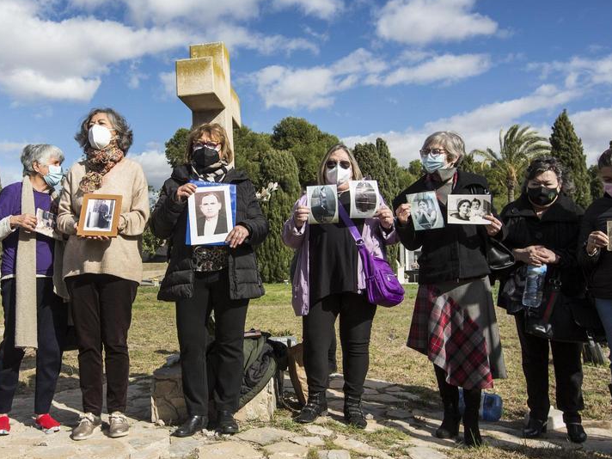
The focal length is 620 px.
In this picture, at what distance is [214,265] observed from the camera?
4166mm

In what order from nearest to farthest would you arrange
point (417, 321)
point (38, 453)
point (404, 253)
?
point (38, 453) → point (417, 321) → point (404, 253)

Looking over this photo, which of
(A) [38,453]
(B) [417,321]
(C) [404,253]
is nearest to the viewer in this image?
(A) [38,453]

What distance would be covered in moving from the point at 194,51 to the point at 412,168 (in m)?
47.9

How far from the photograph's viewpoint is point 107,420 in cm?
423

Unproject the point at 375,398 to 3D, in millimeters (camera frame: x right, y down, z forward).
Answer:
(589, 1465, 5430)

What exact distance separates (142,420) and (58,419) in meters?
0.69

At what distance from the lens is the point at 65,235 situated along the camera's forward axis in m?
4.23

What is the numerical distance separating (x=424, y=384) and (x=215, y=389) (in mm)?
2471

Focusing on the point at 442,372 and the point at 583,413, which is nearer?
the point at 442,372

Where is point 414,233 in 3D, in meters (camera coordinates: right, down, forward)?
(0.73, 0.03, 4.35)

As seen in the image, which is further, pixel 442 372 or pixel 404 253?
pixel 404 253

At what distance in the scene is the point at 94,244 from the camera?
160 inches

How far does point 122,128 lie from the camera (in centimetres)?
439

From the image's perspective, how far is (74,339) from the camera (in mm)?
4377

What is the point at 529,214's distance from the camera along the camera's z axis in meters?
4.53

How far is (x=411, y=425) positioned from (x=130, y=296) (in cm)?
223

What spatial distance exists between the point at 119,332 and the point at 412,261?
33.8 meters

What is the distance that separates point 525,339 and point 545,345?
0.13 meters

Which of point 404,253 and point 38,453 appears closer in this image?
point 38,453

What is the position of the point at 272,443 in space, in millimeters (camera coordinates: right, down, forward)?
(-221, 1377, 3934)

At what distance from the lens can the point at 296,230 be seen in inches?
176

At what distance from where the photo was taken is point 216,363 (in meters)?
4.31
